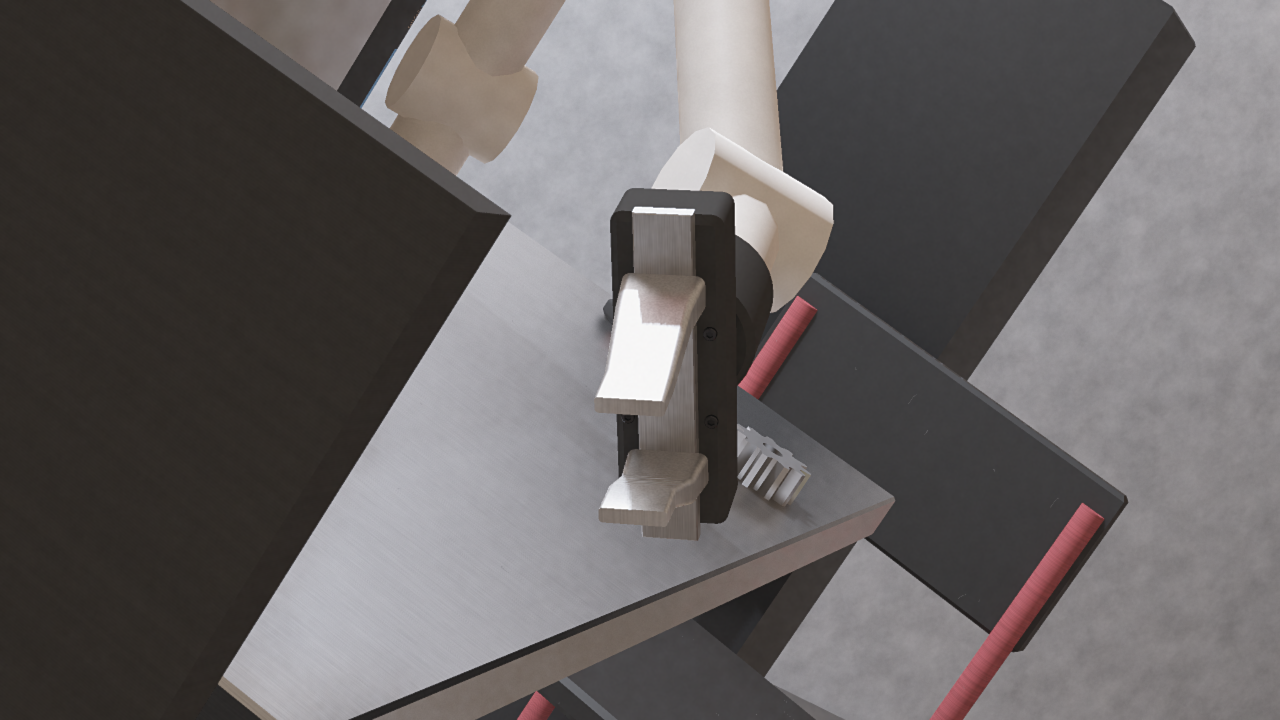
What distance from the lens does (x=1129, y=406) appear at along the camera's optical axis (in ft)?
13.42

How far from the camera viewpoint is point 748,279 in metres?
0.84

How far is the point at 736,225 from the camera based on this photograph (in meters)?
0.88

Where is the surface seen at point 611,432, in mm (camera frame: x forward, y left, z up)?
(1155, 14, -37)

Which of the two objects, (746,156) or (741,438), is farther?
(741,438)

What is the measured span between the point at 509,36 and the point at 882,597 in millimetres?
3057

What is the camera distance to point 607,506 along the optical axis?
2.465ft

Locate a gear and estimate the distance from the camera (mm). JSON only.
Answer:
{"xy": [768, 467], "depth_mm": 1223}

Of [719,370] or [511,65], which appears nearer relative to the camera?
[719,370]

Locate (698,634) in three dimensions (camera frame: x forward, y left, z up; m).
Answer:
(2.460, -0.063, -0.297)

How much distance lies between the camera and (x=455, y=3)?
3549mm

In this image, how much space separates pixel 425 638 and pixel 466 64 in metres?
0.47

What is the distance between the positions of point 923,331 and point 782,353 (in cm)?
16.6

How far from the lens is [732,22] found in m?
0.97

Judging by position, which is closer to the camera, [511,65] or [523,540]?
[523,540]

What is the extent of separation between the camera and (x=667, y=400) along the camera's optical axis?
73.5cm

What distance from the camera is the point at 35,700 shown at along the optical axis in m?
0.49

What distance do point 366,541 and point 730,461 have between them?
0.13 m
